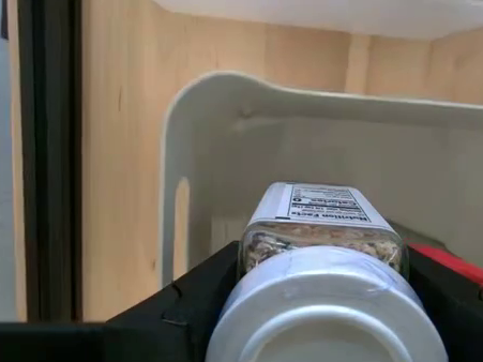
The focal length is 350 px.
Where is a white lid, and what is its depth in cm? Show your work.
Position in the image: (326, 325)
Edge pixels: (222, 315), (425, 315)
Size in pixels = 425 - 222 = 203 px
Real size ≈ 3.7 cm
Distance from the camera = focal length · real size / size in pixels = 350 · 3.7 / 203 = 6.4 cm
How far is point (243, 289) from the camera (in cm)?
6.8
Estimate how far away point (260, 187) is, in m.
0.198
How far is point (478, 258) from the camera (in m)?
0.213
